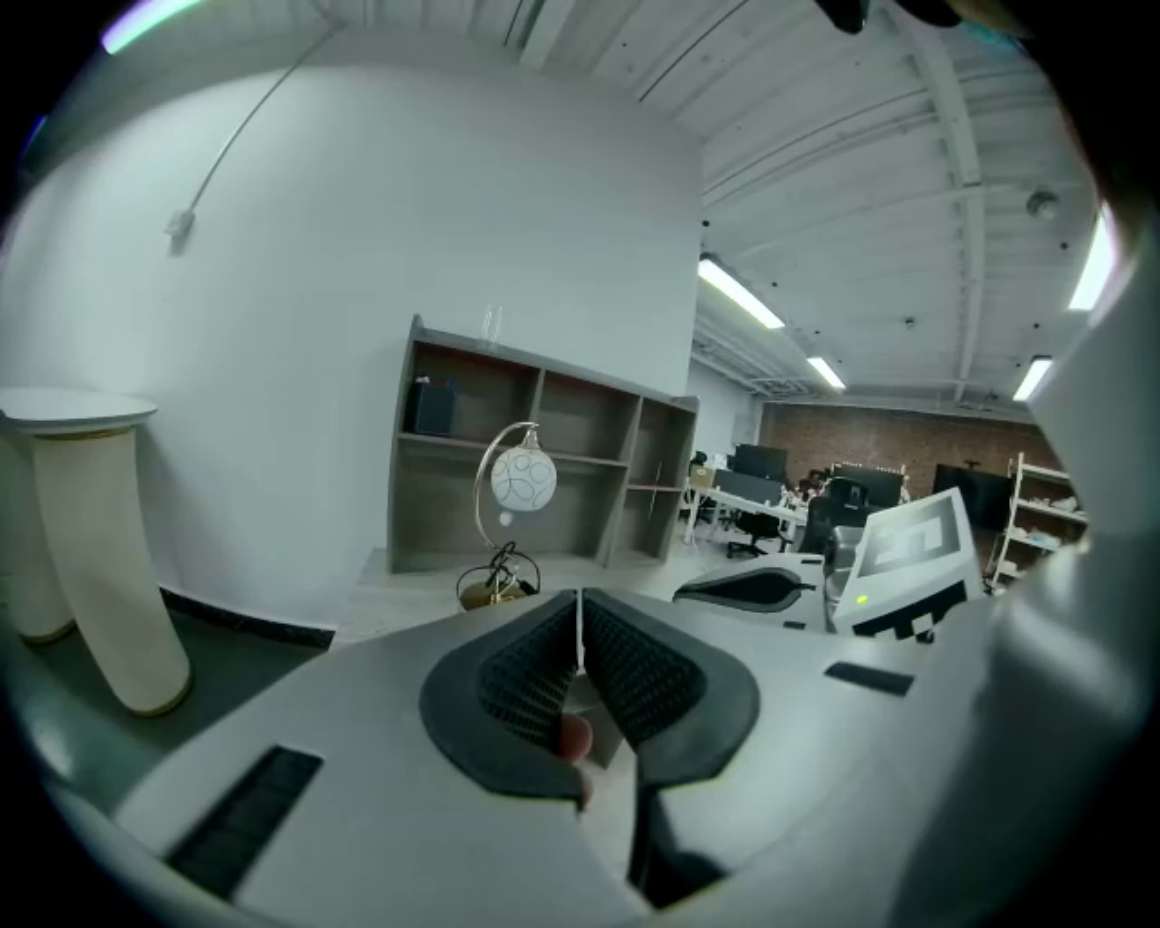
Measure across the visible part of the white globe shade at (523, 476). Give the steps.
Real size ≈ 12.4 cm
Endpoints: (523, 446), (523, 512)
Apparent size = 512 - 446 = 66 px
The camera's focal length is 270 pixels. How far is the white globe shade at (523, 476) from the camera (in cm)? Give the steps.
Depth = focal length × real size / apparent size = 270 × 12.4 / 66 = 50.7 cm
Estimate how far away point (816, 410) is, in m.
4.236
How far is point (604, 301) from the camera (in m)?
0.833
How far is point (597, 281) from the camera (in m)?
0.812
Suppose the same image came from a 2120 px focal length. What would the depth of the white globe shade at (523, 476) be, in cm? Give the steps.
Depth = focal length × real size / apparent size = 2120 × 12.4 / 66 = 398.3 cm
